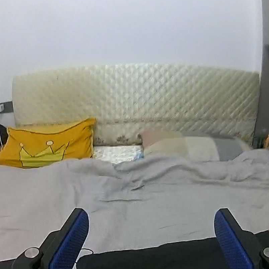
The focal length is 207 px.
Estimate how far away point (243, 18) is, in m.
1.177
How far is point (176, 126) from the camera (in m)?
1.358
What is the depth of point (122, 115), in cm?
130.0
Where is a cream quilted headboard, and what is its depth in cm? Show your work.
Position in the image: (135, 98)
Edges: (135, 64), (137, 143)
Size in pixels = sqrt((137 - 135)^2 + (143 - 64)^2) = 79 px
True size: about 51.6 cm
Depth = focal length * true size / size in pixels = 207 * 51.6 / 79 = 135.2 cm
